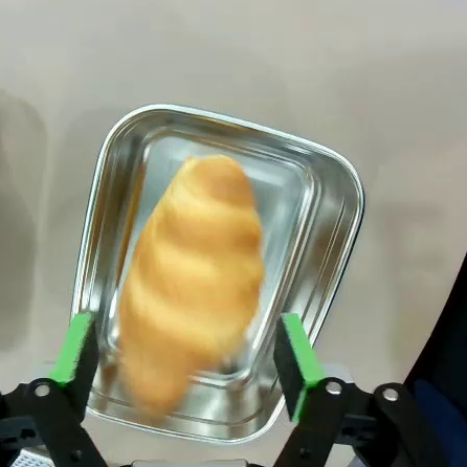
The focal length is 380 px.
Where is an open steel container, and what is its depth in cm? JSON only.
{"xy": [325, 237], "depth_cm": 19.6}
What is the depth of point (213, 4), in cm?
19.8
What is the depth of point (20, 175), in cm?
23.1
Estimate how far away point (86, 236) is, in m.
0.177
